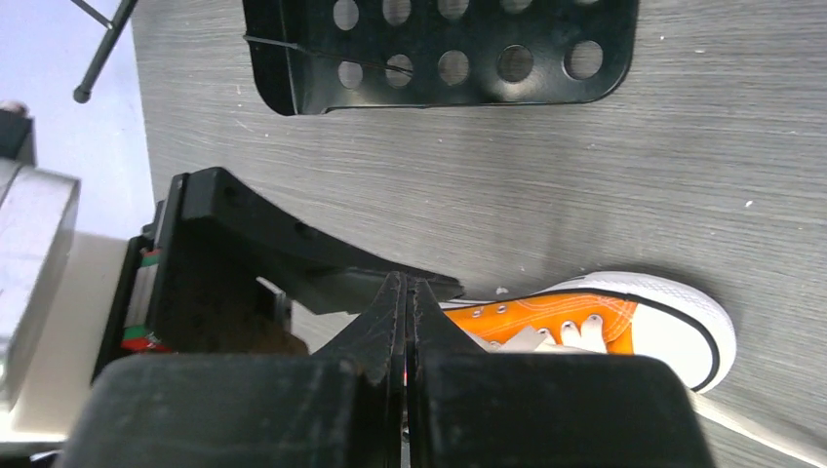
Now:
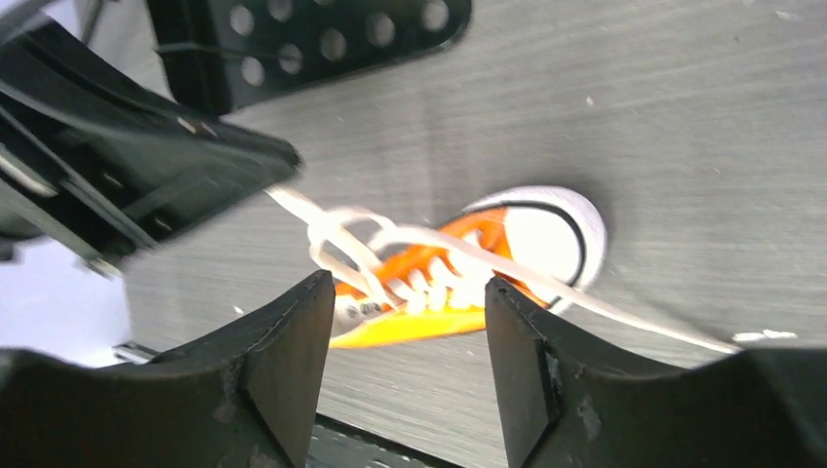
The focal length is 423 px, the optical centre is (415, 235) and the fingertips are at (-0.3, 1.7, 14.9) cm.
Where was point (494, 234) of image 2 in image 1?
[617, 327]
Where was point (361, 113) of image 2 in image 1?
[468, 142]
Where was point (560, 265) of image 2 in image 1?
[685, 374]
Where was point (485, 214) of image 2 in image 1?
[608, 302]
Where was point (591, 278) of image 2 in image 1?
[716, 384]
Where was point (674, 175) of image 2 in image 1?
[823, 304]
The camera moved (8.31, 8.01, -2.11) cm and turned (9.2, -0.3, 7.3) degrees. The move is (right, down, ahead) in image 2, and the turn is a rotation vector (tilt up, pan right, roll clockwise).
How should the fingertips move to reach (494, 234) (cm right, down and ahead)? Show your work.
Same point in image 1: (617, 327)
Lens distortion: small
Without the rotation = (617, 327) rotated by (-9.2, 0.3, -7.3) degrees = (644, 373)
Shift in x = 644 − 494 = 150 px
Pixels from centre = 644 − 415 = 229 px
Depth = (focal length × move right − pixels from centre × move ahead) ÷ shift = (423 × 8.31 − 229 × (-2.11)) ÷ 150 = (3515.13 − (-483.19)) ÷ 150 = 3998.32 ÷ 150 = 26.7 cm
Right of the camera = (x − centre x) × depth ÷ focal length = (494 − 415) × 26.7 ÷ 423 = 5.0 cm
Down from the camera = (y − centre y) × depth ÷ focal length = (234 − 235) × 26.7 ÷ 423 = -0.1 cm
From the fingertips = (right, down, depth) − fingertips = (5.0, -0.1, 26.7) − (-0.3, 1.7, 14.9) = (5.3, -1.8, 11.8) cm
If I closed now, would that point be between the fingertips? no
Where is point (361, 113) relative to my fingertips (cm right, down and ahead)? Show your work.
Same point in image 1: (468, 142)
Lens distortion: small
Without the rotation = (468, 142) rotated by (-9.2, 0.3, -7.3) degrees = (461, 205)
Shift in x = 461 − 361 = 100 px
Pixels from centre = 461 − 415 = 46 px
Depth = (focal length × move right − pixels from centre × move ahead) ÷ shift = (423 × 8.31 − 46 × (-2.11)) ÷ 100 = (3515.13 − (-97.06)) ÷ 100 = 3612.19 ÷ 100 = 36.1 cm
Right of the camera = (x − centre x) × depth ÷ focal length = (361 − 415) × 36.1 ÷ 423 = -4.6 cm
Down from the camera = (y − centre y) × depth ÷ focal length = (113 − 235) × 36.1 ÷ 423 = -10.4 cm
From the fingertips = (right, down, depth) − fingertips = (-4.6, -10.4, 36.1) − (-0.3, 1.7, 14.9) = (-4.3, -12.1, 21.2) cm
If I closed now, would that point be between the fingertips? no
